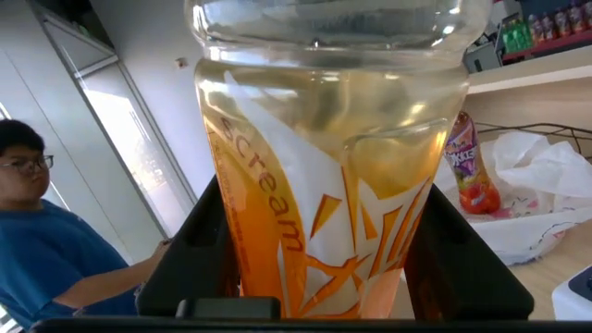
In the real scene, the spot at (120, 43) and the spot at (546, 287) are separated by 3807 mm, point to point.
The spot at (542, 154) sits 443 mm from the camera.
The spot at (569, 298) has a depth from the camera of 279 mm.
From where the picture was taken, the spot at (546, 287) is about 367 mm away.
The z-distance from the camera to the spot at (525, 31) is 2039 mm.
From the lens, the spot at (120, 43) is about 3146 mm away.
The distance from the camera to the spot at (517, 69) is 699 mm.
